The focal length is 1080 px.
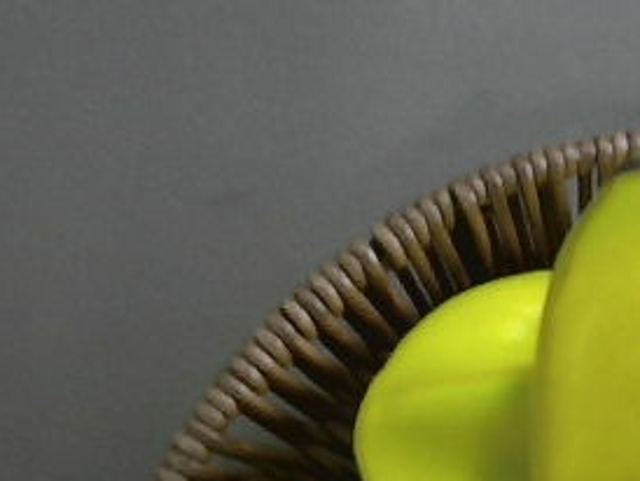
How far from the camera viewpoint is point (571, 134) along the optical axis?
246 mm

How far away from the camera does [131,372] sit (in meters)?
0.238

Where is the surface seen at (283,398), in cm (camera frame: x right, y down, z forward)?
(-0.7, 2.9, 20.1)

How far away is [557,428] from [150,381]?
120 millimetres

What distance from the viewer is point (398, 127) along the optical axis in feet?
0.808

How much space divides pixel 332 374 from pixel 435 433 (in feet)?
0.106

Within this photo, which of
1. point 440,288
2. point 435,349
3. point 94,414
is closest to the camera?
point 435,349

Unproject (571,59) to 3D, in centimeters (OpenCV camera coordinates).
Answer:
(5.8, -4.2, 24.9)

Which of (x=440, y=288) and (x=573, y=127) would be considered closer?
(x=440, y=288)

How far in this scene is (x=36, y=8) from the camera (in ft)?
0.819

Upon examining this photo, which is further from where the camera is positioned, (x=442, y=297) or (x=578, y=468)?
(x=442, y=297)

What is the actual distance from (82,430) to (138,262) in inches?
1.48

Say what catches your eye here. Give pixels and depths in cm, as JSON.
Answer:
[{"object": "starfruit", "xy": [456, 456], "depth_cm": 17.3}]

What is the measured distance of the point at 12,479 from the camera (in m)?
0.234

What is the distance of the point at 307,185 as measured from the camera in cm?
24.4

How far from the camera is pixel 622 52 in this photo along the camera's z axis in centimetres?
24.9

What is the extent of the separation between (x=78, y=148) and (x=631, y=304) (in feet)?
0.475

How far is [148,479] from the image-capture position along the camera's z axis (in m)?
0.234
